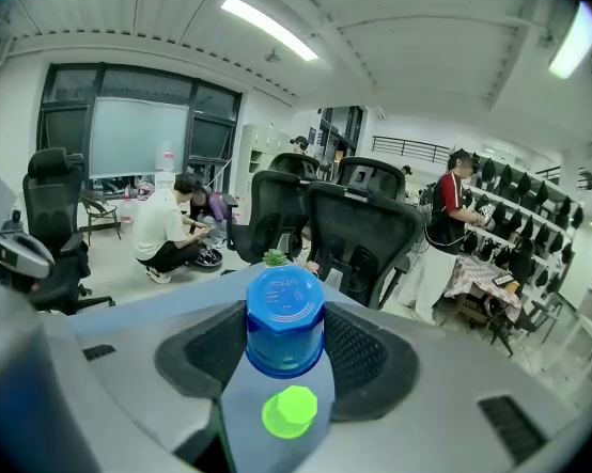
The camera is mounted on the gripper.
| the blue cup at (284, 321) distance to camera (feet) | 0.3 |
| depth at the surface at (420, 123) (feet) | 14.0 |
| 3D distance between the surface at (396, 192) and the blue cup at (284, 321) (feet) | 2.2 |
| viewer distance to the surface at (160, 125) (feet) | 6.0 |
